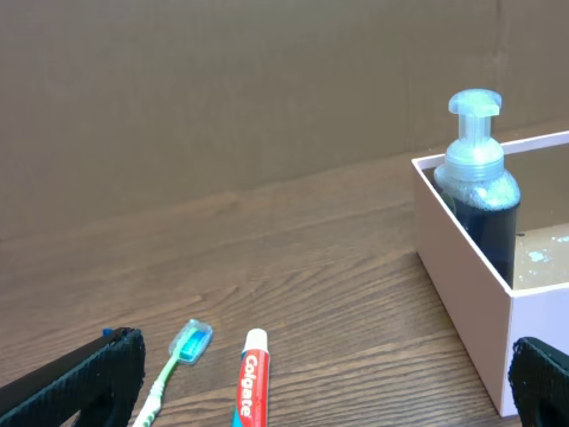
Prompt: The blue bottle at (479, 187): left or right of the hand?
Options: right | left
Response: right

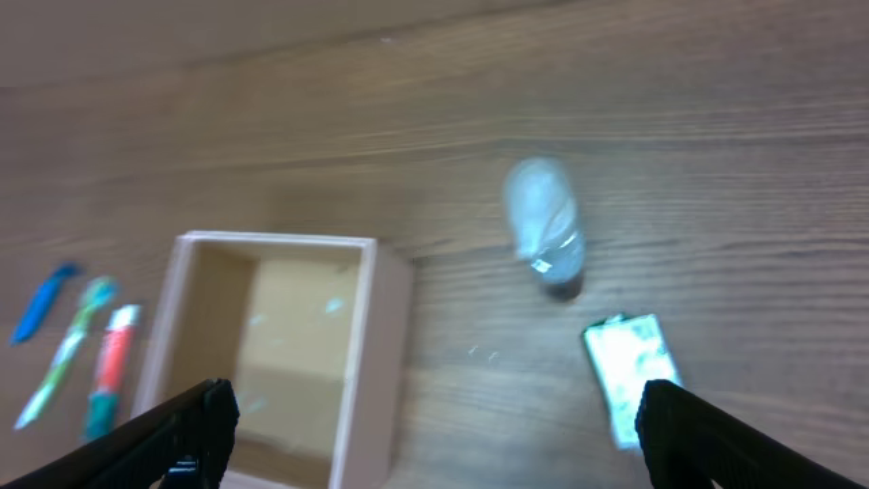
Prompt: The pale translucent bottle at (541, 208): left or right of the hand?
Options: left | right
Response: right

